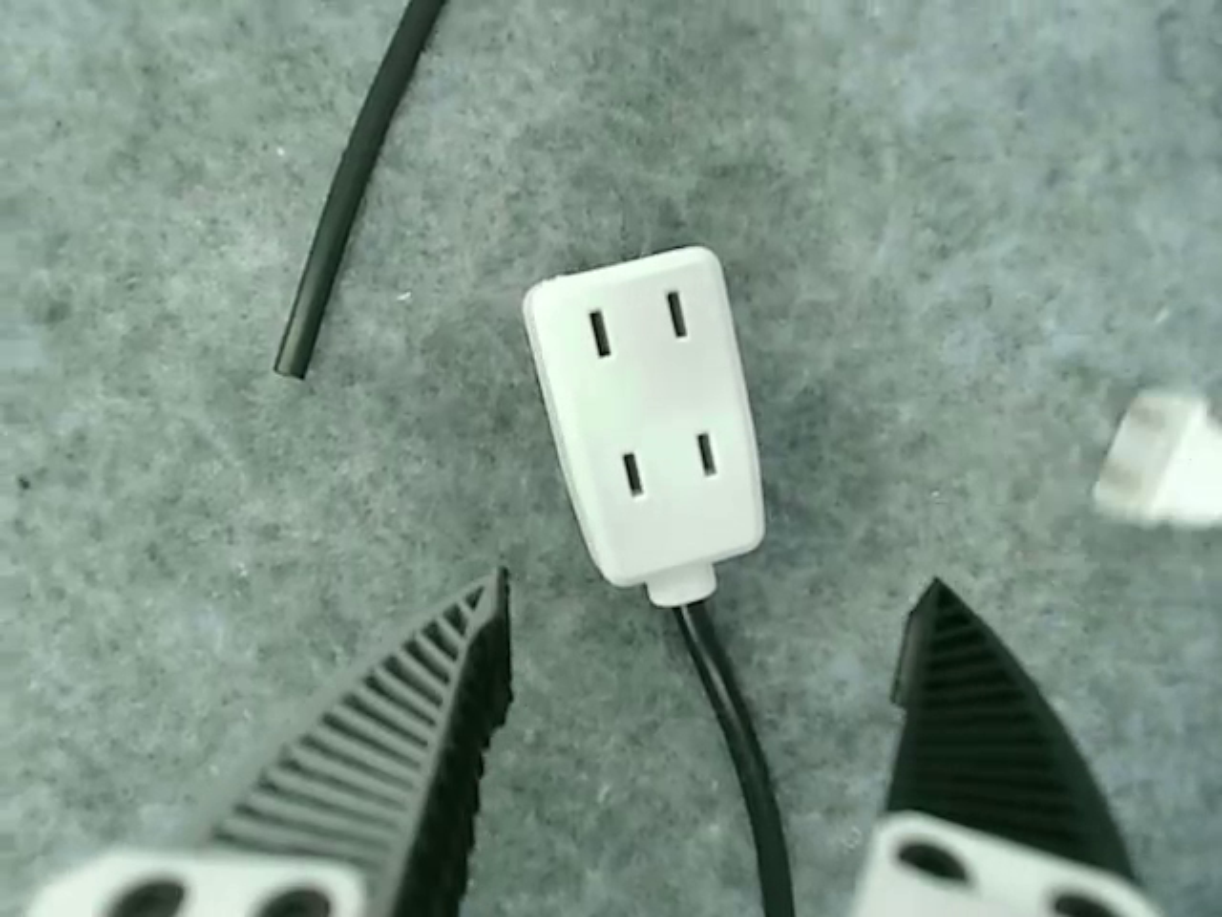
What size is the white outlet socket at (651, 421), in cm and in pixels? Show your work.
Physical size ≈ 5.6 cm
Edge pixels: (616, 265), (693, 600)
Apparent size = √((693 − 616)² + (600 − 265)²) = 344 px
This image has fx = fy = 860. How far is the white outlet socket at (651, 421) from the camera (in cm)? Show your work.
Distance = focal length × physical size / apparent size = 860 × 5.6 / 344 = 14.0 cm
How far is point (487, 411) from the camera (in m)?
0.15
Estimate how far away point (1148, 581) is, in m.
0.17
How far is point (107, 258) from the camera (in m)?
0.14
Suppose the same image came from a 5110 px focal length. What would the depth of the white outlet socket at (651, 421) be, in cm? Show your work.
Distance = focal length × physical size / apparent size = 5110 × 5.6 / 344 = 83.2 cm
